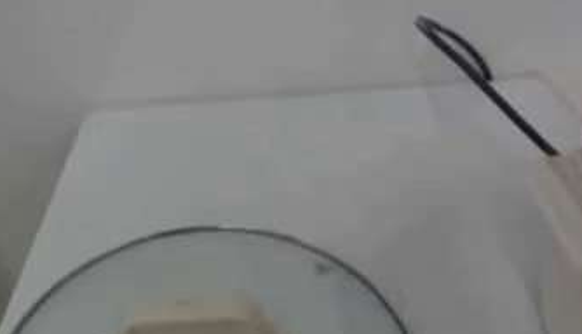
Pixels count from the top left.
The point at x=433, y=296 closer than the point at x=274, y=150? yep
Which sits closer to the camera, the point at x=161, y=294 or the point at x=523, y=37, in this frame? Tell me briefly. It's the point at x=161, y=294.
Who is nearer to the camera, the point at x=25, y=322 or the point at x=171, y=204? Tell me briefly. The point at x=25, y=322, I think.
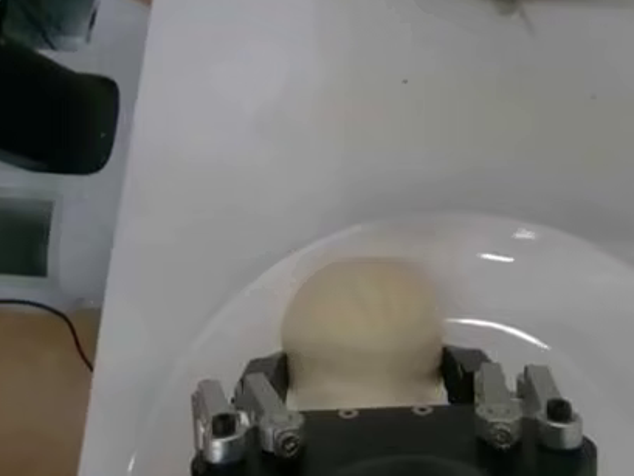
The point at x=344, y=363 closer than the point at x=386, y=431? nope
Which sits closer to the camera, the point at x=19, y=0 or the point at x=445, y=323, in this frame? Tell me briefly. It's the point at x=445, y=323.
Who is nearer to the camera, the point at x=588, y=177 or the bun at x=361, y=323? Tell me briefly. The bun at x=361, y=323, I think.
